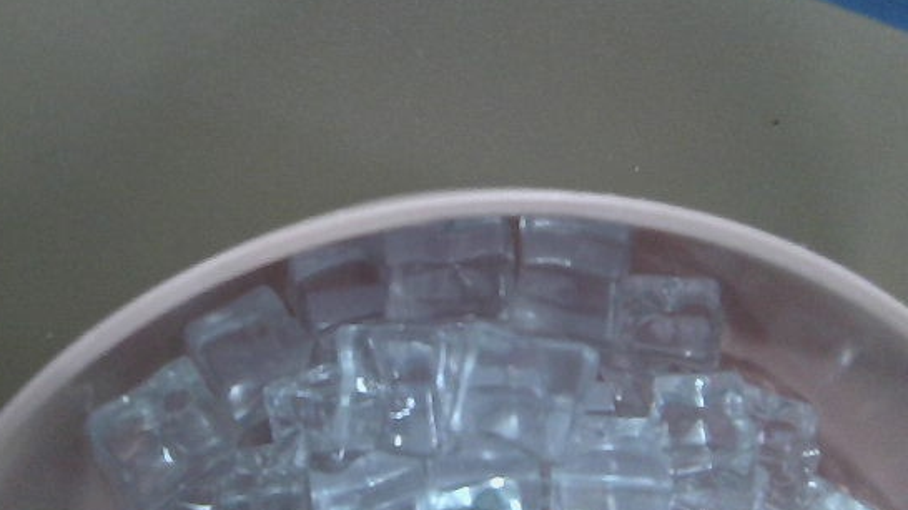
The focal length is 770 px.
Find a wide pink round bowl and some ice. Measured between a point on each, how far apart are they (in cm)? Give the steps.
Wide pink round bowl: at (814, 329), depth: about 13.8 cm
Ice: at (248, 344), depth: about 16.8 cm
Offset in the image plane: about 10.7 cm
Depth offset = 16.8 - 13.8 = 3.0 cm
Distance = sqrt(offset in the image plane^2 + depth offset^2) = sqrt(10.7^2 + 3.0^2) = 11.1 cm
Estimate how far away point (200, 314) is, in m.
0.168
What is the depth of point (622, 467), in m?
0.156
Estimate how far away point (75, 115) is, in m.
0.203
